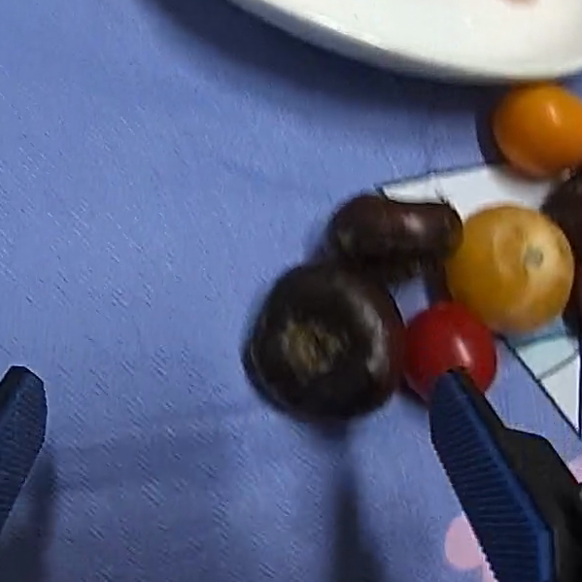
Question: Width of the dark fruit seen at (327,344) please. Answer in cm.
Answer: In reality, the dark fruit seen at (327,344) is 4.1 centimeters wide.

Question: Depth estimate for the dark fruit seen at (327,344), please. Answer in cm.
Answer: Along the camera's viewing axis, the dark fruit seen at (327,344) is 15.0 centimeters out.

